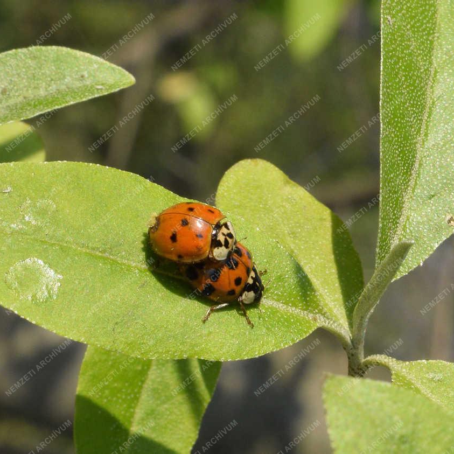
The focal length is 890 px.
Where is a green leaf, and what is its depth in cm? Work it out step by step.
Location: (294, 245)
Edges: (236, 164), (348, 335)
Apparent size = √((348 - 236)² + (335 - 164)²) = 204 px
Physical size ≈ 1.6 cm
Depth = focal length · physical size / apparent size = 890 · 1.6 / 204 = 7.0 cm
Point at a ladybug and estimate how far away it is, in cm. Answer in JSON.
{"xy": [191, 234], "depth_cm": 6.9}
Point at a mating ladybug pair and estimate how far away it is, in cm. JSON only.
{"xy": [207, 253], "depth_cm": 7.1}
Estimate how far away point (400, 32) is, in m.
0.07
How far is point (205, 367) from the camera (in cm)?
7.2
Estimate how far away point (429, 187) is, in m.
0.07
